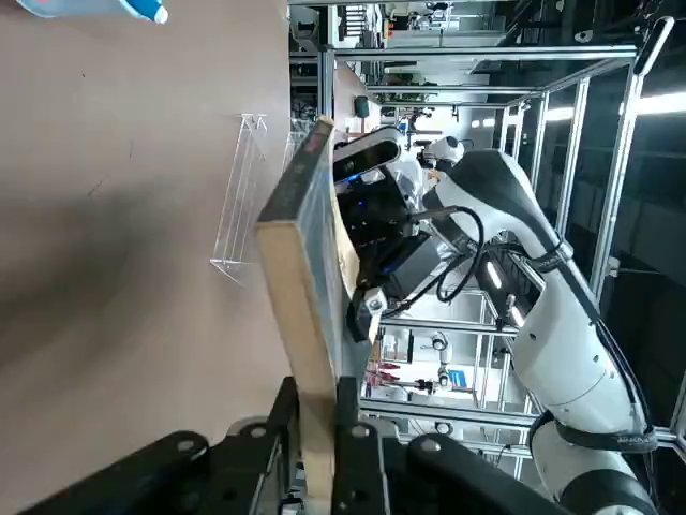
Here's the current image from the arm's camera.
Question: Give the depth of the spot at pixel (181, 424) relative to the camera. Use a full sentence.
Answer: The spot at pixel (181, 424) sits 66.8 centimeters from the camera.

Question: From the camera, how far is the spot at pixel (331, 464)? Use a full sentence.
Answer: Relative to the camera, the spot at pixel (331, 464) sits at a depth of 13.9 centimeters.

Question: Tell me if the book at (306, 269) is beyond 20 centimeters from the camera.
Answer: nope

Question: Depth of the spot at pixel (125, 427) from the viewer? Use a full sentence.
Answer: The camera's distance to the spot at pixel (125, 427) comes out to 53.2 centimeters.

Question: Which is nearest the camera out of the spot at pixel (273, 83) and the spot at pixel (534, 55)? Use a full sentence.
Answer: Of the spot at pixel (273, 83) and the spot at pixel (534, 55), the lower depth value goes to the spot at pixel (273, 83).

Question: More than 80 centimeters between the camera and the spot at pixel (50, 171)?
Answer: nope

